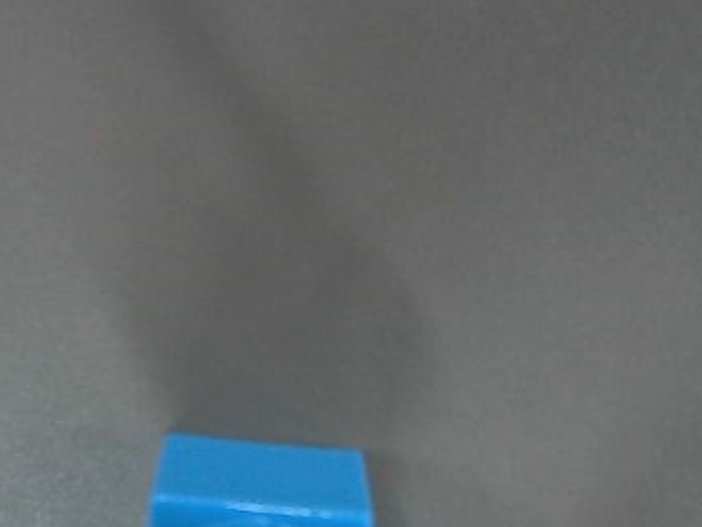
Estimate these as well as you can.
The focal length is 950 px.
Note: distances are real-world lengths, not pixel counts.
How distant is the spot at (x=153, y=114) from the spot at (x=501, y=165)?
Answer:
5.6 centimetres
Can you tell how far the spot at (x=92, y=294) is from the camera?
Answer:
15.7 centimetres
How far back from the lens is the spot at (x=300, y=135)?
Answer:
15.3 centimetres
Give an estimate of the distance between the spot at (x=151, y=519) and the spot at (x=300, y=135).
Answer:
6.6 centimetres
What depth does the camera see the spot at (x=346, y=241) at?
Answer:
15.7 centimetres
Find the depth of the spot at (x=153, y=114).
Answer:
15.1 centimetres
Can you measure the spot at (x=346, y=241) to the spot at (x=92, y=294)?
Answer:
4.4 centimetres
